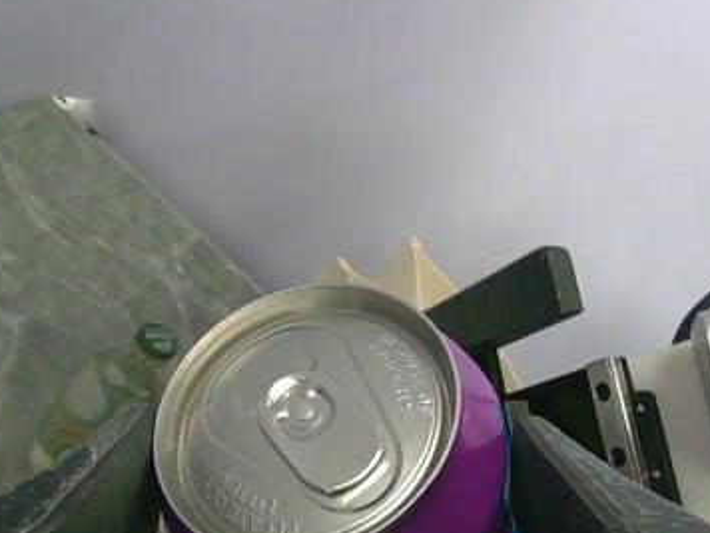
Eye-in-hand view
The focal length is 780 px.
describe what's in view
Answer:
A close-up of a purple drink can's silver top between gripper fingers, with a green-capped bottle on a green marbled surface to the left and a plain pale grey surface behind.
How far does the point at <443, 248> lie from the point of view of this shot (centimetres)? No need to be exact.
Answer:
81 centimetres
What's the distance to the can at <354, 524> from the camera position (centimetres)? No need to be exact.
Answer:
12 centimetres
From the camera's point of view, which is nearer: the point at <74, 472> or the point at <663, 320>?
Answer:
the point at <74, 472>
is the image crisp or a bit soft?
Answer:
a bit soft
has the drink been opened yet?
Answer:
no, still sealed
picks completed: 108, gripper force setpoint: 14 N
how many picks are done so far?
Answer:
108 picks have been completed.
